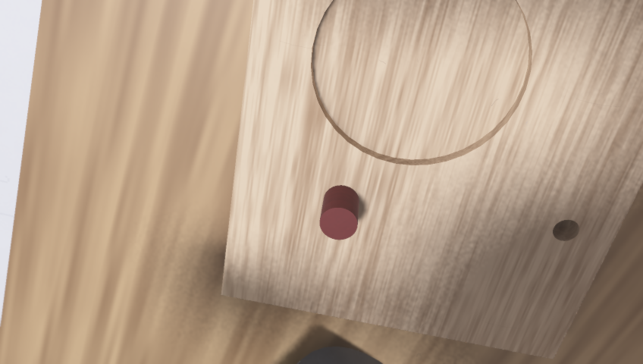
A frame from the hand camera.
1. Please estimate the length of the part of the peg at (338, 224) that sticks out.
0.01 m
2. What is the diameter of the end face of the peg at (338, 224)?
0.01 m
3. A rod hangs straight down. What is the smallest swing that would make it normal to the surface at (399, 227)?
0°
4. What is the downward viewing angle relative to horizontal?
61°
